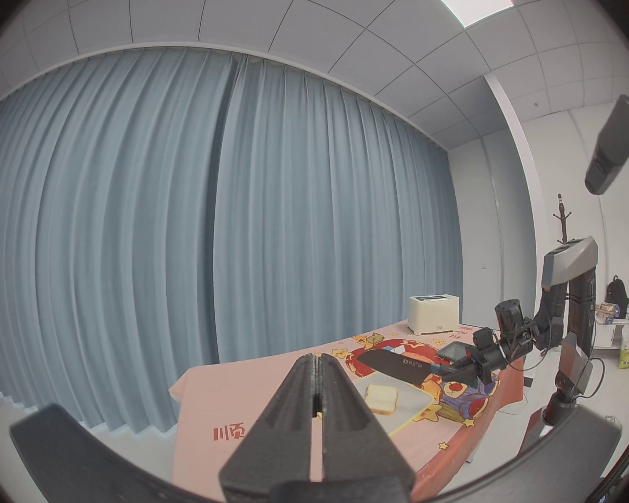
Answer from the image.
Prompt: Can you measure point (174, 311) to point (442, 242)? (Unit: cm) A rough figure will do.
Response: 273 cm

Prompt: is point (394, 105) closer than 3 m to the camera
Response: yes

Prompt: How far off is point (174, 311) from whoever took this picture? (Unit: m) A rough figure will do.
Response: 0.84 m

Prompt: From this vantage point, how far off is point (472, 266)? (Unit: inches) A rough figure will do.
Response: 92 in

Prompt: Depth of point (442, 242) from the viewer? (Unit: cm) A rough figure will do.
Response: 216 cm

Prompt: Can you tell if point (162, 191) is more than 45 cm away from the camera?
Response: yes

